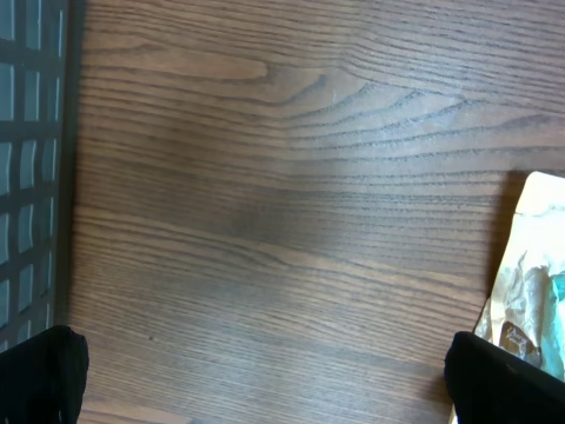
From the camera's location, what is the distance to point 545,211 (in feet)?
0.799

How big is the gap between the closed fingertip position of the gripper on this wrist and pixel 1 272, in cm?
16.7

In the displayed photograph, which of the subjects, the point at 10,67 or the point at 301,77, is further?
the point at 301,77

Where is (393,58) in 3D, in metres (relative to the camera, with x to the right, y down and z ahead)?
(0.073, -0.101, 0.254)

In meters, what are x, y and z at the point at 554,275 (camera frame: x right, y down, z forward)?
(0.166, 0.039, 0.241)

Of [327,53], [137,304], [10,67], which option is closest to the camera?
[10,67]

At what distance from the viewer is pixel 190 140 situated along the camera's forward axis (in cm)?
26.9

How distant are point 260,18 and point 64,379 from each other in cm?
23.9

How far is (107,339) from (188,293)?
0.082 metres

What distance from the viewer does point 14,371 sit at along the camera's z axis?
70mm

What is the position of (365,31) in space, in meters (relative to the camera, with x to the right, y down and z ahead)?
(0.054, -0.118, 0.251)

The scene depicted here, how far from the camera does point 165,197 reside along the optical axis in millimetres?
278

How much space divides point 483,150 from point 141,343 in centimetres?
29.2

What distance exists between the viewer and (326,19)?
25.1 centimetres

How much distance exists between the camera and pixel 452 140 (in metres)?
0.263

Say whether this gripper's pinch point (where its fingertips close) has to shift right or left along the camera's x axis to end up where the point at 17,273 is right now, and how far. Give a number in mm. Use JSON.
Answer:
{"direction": "left", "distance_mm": 142}

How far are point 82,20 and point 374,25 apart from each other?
0.197 m

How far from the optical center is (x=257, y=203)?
27.6 cm

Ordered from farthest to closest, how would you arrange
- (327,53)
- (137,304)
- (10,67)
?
(137,304)
(327,53)
(10,67)

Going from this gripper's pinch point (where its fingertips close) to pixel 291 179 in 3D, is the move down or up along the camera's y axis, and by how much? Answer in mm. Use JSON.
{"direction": "up", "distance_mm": 57}

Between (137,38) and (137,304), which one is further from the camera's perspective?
(137,304)

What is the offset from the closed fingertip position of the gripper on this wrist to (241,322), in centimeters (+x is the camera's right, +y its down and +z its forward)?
(-2.6, 5.1, 20.0)

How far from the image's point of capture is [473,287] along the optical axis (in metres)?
0.283

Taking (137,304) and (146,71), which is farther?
(137,304)

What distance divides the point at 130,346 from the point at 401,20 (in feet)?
1.025

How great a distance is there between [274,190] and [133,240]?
115 mm

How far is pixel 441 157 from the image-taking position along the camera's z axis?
0.871 feet
